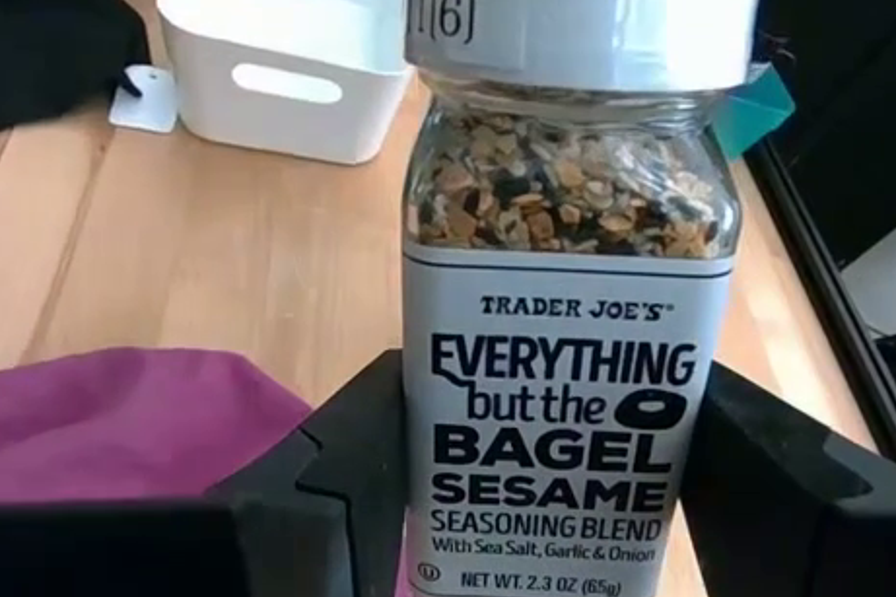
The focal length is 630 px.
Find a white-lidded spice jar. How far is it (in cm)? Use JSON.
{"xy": [578, 49], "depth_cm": 6.6}
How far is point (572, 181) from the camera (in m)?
0.072
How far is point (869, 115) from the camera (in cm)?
149.5
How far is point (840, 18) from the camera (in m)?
1.282
